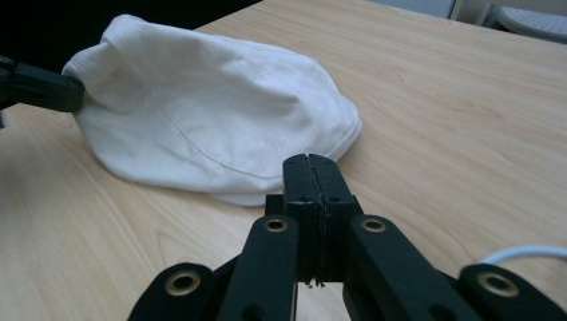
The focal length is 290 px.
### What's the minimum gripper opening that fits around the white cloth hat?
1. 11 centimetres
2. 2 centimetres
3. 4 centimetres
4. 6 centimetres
1

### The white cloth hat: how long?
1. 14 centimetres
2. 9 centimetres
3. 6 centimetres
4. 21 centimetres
4

